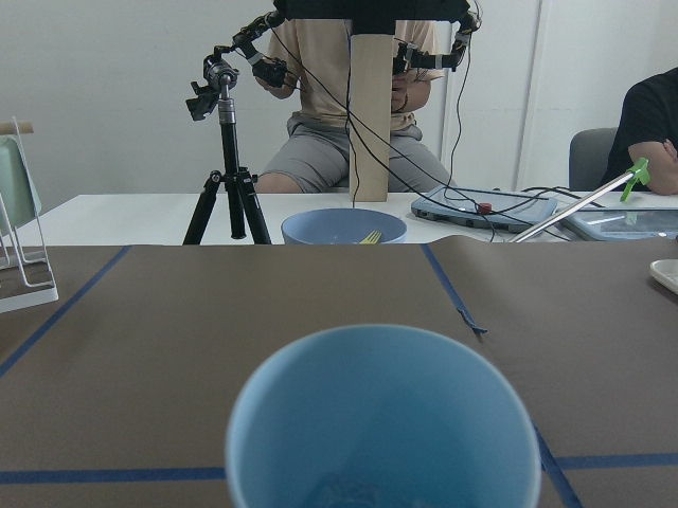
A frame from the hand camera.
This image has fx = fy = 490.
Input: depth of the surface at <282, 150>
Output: 1506 mm
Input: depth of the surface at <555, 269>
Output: 597 mm
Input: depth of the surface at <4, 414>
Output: 348 mm
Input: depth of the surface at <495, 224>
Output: 1035 mm
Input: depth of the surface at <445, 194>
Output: 1196 mm
